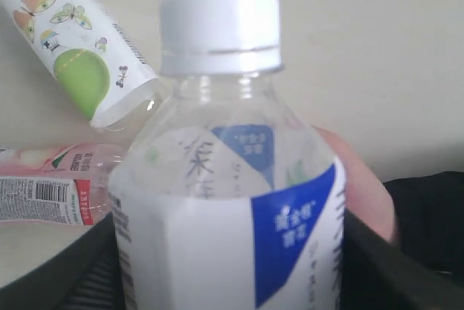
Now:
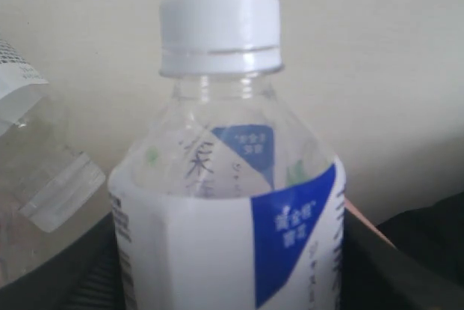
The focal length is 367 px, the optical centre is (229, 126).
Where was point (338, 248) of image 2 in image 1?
on the gripper
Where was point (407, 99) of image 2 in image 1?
[406, 117]
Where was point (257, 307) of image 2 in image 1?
moved
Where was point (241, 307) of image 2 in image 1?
moved
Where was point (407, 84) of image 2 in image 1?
[406, 107]
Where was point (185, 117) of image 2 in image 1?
moved
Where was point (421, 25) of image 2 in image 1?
[416, 66]
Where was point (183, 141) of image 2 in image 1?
moved
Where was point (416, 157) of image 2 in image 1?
[412, 161]
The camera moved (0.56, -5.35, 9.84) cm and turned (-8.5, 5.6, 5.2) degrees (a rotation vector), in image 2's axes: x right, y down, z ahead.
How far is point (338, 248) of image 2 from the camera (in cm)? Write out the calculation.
Same point in image 1: it moves with the camera, so can't triangulate
Depth ≈ 9.0 cm
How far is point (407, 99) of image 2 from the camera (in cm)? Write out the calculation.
Same point in image 1: (406, 117)
Lens distortion: small
With the camera's turn undone = (406, 117) rotated by (8.5, -5.6, -5.2) degrees = (362, 49)
Disparity in y = 49 - 99 = -50 px
Pixels from centre = 49 - 126 = -77 px
Depth = (focal length × move down - pixels from centre × move ahead) / disparity = (367 × (-5.35) - (-77) × 9.84) / (-50) = (-1963.45 - (-757.68)) / (-50) = -1205.77 / (-50) = 24.1 cm
